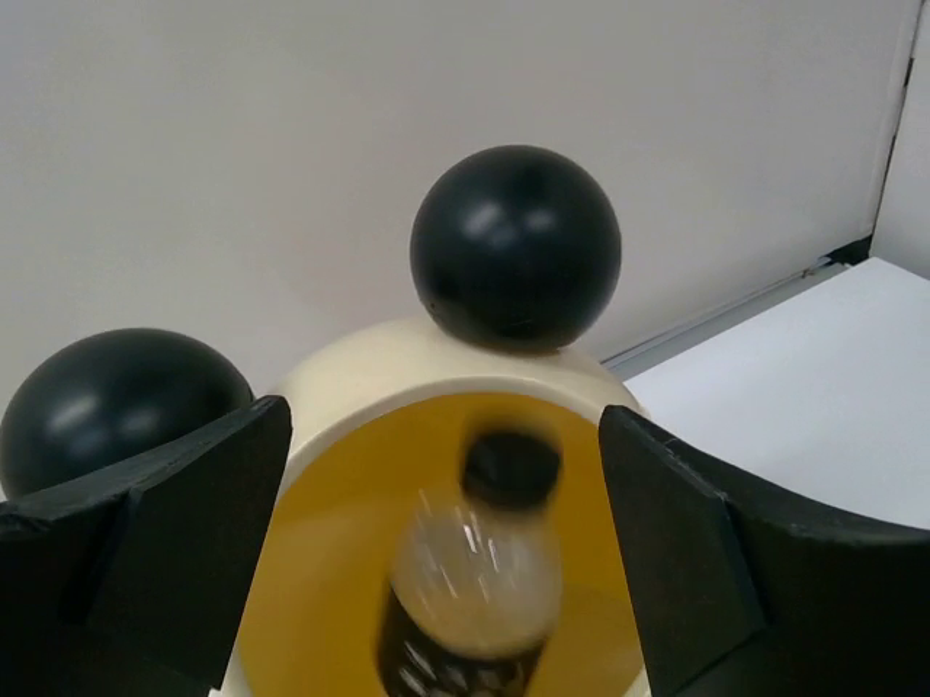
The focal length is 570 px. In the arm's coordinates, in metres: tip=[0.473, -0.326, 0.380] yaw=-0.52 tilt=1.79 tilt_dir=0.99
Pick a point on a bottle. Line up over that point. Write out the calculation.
Bottle: pixel (475, 577)
Where the gripper would land: (519, 620)
Gap right in the picture ≈ -0.013 m
Gap up in the picture ≈ 0.011 m
Picture right, in the arm's axes = (cos(yaw), sin(yaw)) = (cos(-0.52), sin(-0.52)) = (0.868, -0.497)
Picture up, in the arm's axes = (-sin(yaw), cos(yaw)) = (0.497, 0.868)
Move = gap right × picture right + gap up × picture up = -0.013 × (0.868, -0.497) + 0.011 × (0.497, 0.868) = (-0.006, 0.016) m
New position = tip + move = (0.473, -0.326) + (-0.006, 0.016) = (0.467, -0.310) m
Distance to move = √((-0.006)² + 0.016²) = 0.017 m
Lined up already (within 0.02 m)? 0.017 < 0.02, so yes
